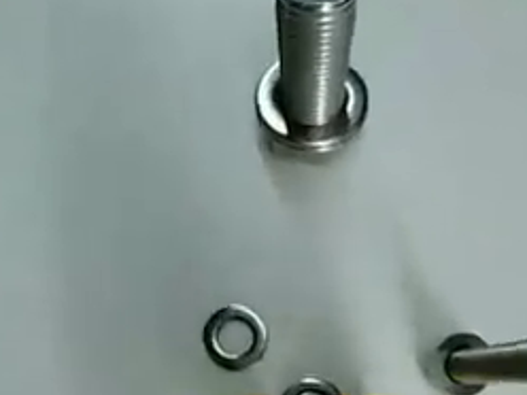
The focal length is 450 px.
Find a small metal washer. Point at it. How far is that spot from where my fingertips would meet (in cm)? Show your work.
Where the fingertips would meet: at (327, 391), depth: about 12.8 cm
Small metal washer: at (234, 313), depth: about 13.4 cm
Ahead = object depth - fingertip depth = 13.4 - 12.8 = 0.6 cm
Right of the fingertips: about -2.8 cm
Down from the fingertips: about -2.3 cm
Distance = sqrt(ahead^2 + right^2 + down^2) = sqrt(0.6^2 + (-2.8)^2 + (-2.3)^2) = 3.7 cm
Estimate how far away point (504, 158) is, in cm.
15.0
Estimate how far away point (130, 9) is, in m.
0.182
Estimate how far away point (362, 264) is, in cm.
13.9
